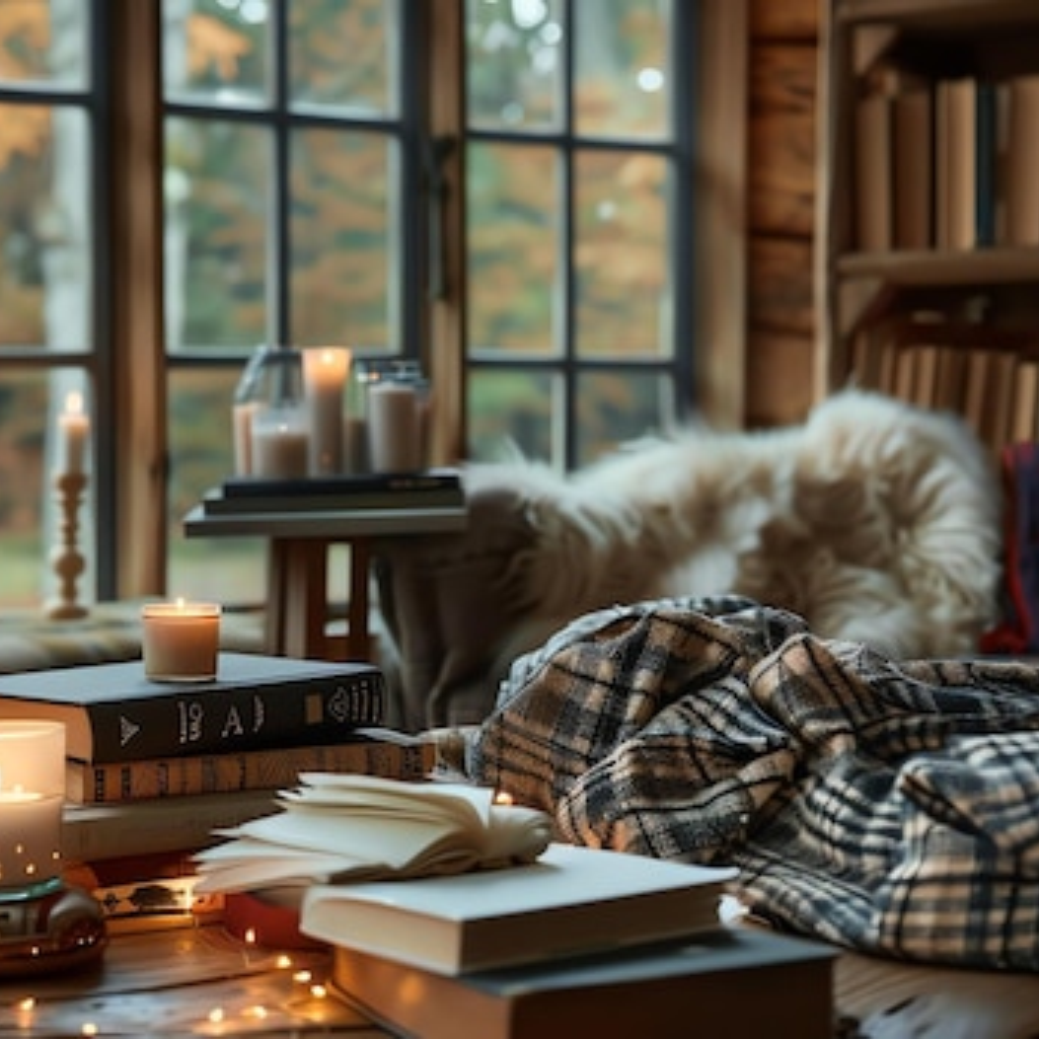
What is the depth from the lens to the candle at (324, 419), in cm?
312.7
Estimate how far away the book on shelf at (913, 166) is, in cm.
381.8
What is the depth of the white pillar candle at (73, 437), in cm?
325.4
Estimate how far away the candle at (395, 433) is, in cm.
312.9
